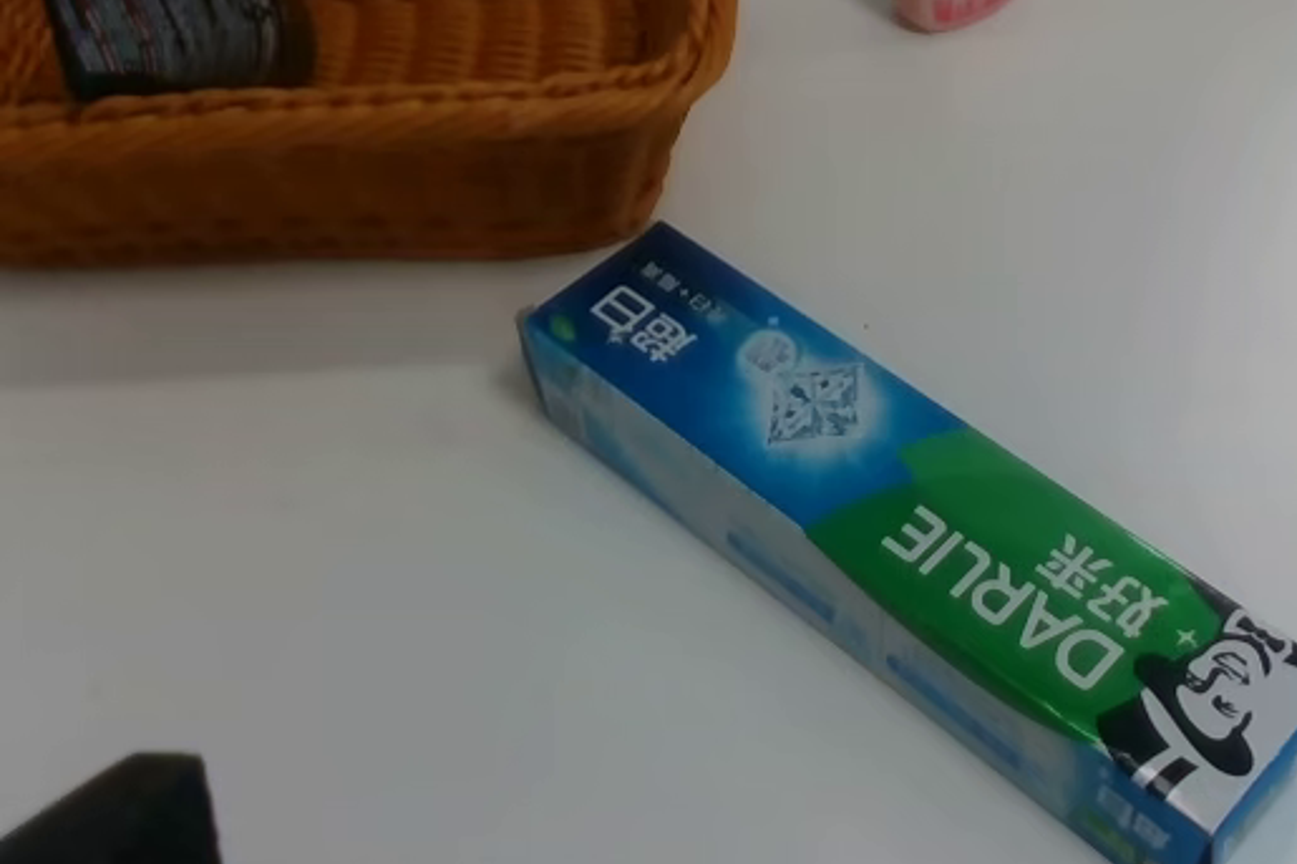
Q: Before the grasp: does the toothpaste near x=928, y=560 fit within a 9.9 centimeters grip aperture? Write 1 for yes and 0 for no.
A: 1
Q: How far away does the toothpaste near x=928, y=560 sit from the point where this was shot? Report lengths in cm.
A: 38.4 centimeters
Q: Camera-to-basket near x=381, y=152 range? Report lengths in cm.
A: 44.3 centimeters
